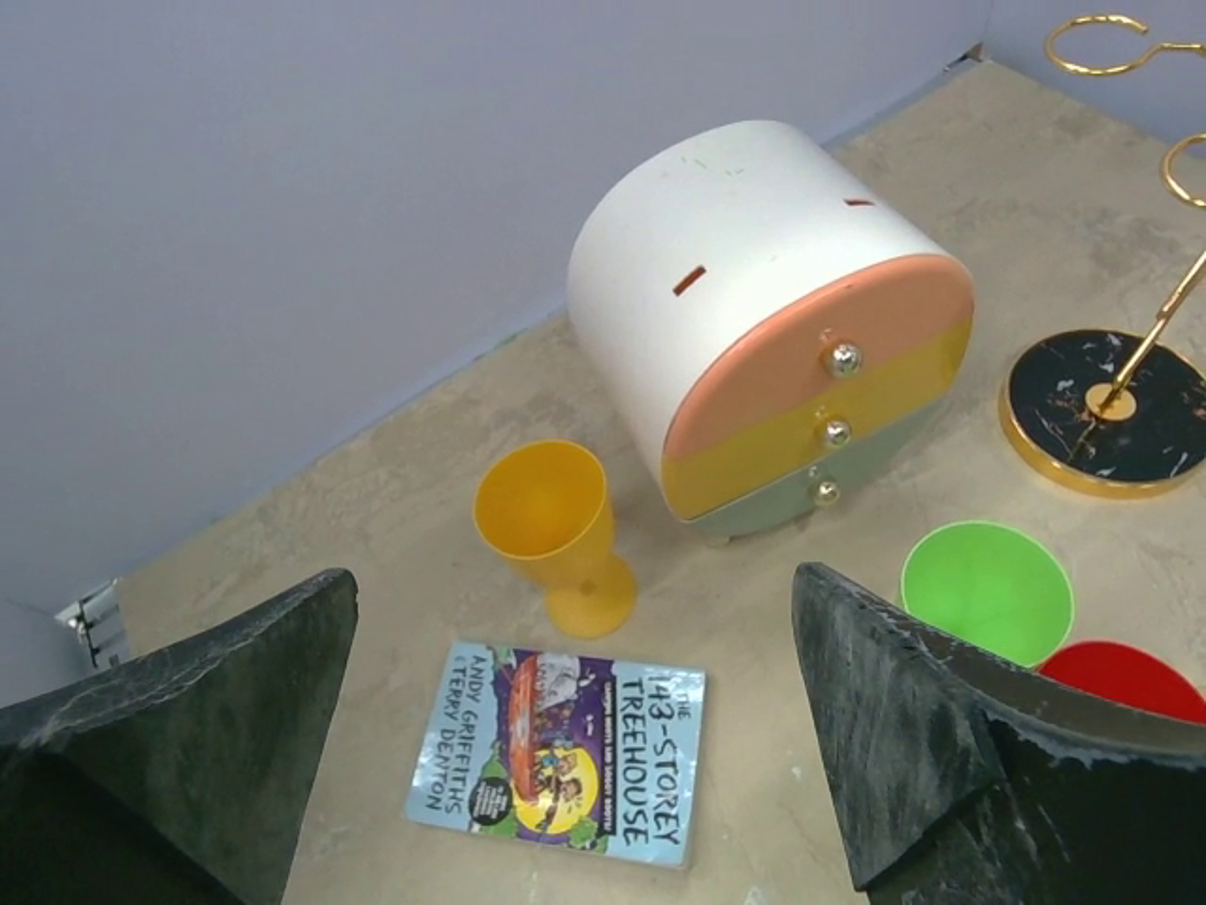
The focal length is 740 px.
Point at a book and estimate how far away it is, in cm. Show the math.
Pixel: (551, 749)
Endpoints: (425, 736), (697, 770)
Span in pixels = sqrt((697 - 425)^2 + (770 - 736)^2) = 274 px
Physical span ≈ 19.7 cm
Distance = focal length * physical span / span in pixels = 740 * 19.7 / 274 = 53.2 cm
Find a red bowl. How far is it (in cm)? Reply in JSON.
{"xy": [1112, 670], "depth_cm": 36.1}
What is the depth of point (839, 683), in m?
0.119
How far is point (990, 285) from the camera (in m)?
0.687
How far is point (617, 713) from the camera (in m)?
0.522
